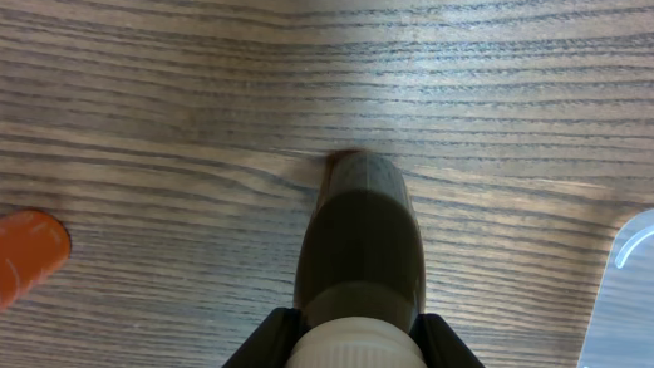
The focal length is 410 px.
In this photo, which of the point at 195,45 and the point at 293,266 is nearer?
the point at 195,45

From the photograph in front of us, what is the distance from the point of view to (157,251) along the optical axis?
174 millimetres

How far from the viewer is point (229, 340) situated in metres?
0.186

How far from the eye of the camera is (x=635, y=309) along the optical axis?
0.178 m

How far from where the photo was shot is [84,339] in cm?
18.7

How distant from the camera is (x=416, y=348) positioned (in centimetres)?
7.5

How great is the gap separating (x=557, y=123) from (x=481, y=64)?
0.040 metres

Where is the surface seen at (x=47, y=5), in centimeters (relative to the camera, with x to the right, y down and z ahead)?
(-9.7, -6.2, 14.8)

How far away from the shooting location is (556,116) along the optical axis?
6.08 inches

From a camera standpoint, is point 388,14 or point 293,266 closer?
point 388,14

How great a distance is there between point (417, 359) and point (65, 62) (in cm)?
15.7

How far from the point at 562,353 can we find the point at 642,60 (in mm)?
134

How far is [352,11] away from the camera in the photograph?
14.6 cm

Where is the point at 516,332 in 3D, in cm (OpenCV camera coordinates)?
(8.8, 6.9, 18.2)

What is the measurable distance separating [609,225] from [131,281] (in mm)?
207

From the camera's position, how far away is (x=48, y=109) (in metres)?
0.159

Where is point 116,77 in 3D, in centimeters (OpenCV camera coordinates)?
(-7.7, -3.9, 15.5)

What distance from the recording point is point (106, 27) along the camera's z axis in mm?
150

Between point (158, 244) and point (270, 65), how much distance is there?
0.284 feet

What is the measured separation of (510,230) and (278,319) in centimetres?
12.1
